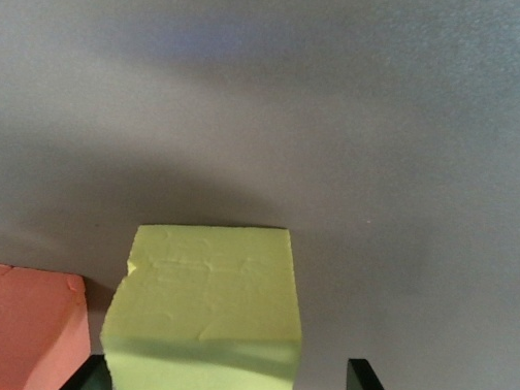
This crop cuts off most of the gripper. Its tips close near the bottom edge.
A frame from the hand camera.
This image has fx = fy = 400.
left or right from the gripper to the orange block at <5, 330>	left
distance, fingertips to the yellow cube at <202, 336>	5.0 cm
the orange block at <5, 330> vertical misalignment, end effector frame	2.2 cm up
